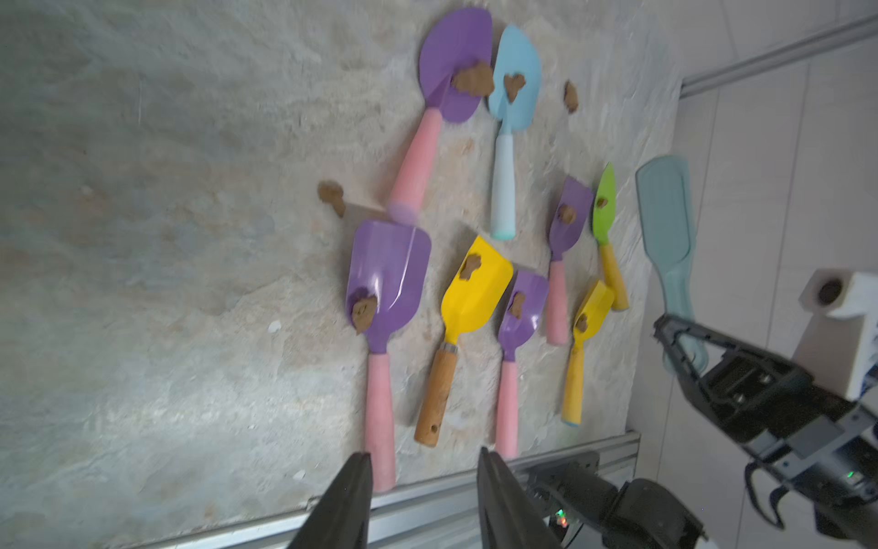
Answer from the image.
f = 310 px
Question: Counting sideways only, which of the purple hand trowel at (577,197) or the pink trowel handle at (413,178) sits farther from the left side of the frame?
Answer: the purple hand trowel

Question: Looking from the camera, where would a wedge on the purple hand trowel stop it from drifting sideways into the pink trowel handle, left or right?
Answer: left

Question: With fake shallow focus locked on the nearest part of the scene, which of the purple hand trowel or the pink trowel handle would look softer?
Answer: the purple hand trowel

